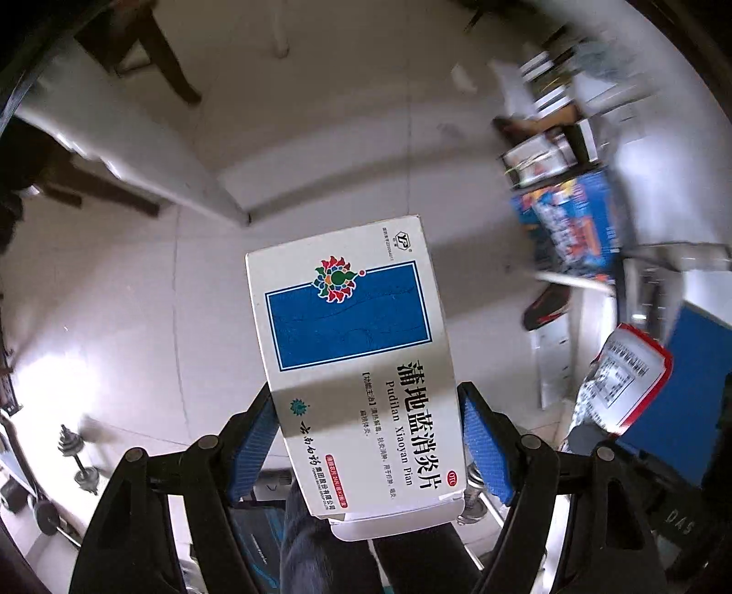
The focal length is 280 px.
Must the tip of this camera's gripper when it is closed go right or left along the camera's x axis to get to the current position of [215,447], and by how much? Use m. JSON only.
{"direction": "left", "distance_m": 0.044}

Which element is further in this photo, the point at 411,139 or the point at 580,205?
the point at 411,139

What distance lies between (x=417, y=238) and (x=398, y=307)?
2.6cm

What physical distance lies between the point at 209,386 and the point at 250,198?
0.49m

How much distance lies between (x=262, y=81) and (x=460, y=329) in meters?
0.91

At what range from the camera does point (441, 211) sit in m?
0.69

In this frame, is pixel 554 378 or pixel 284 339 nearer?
pixel 284 339

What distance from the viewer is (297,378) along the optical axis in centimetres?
9.3

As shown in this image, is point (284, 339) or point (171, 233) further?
point (171, 233)

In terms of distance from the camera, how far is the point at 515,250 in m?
0.74

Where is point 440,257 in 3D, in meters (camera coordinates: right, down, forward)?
(0.188, -0.137, 0.705)

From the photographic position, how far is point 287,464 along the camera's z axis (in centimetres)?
69.6

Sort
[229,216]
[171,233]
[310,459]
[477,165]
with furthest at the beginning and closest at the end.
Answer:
1. [477,165]
2. [171,233]
3. [229,216]
4. [310,459]

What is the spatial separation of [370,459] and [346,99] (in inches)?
32.31

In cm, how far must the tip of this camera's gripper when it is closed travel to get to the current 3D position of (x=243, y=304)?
58.9

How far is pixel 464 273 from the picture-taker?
2.368 ft

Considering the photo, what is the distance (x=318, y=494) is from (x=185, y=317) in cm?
68.6

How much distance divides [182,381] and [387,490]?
0.75 m

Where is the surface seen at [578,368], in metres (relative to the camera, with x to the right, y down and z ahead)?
(0.790, 0.217, 0.827)

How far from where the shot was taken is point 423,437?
0.09 meters

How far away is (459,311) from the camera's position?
73.1 cm

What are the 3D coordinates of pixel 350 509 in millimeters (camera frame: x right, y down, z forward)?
(-7, 80, 92)

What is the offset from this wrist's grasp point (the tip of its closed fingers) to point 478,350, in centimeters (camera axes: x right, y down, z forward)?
(31.6, 8.0, 62.5)

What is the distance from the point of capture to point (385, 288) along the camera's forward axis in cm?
9.4

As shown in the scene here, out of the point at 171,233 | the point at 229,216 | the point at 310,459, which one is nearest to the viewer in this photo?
the point at 310,459

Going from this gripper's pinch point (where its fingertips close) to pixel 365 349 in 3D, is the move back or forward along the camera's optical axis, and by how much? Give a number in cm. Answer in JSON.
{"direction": "back", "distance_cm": 3.7}

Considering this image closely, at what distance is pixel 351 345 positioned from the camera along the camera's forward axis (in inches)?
3.67
